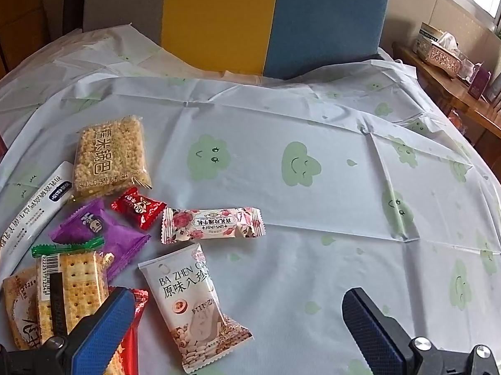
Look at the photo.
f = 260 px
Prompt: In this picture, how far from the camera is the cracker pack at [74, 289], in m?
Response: About 0.131 meters.

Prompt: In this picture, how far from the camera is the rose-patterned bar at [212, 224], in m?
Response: About 0.199 meters.

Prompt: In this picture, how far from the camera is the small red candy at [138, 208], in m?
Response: About 0.200 meters.

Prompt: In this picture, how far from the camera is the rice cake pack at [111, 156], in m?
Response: About 0.221 meters.

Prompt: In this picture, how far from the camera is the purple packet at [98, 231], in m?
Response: About 0.168 meters.

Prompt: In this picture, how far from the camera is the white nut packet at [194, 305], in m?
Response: About 0.162 meters.

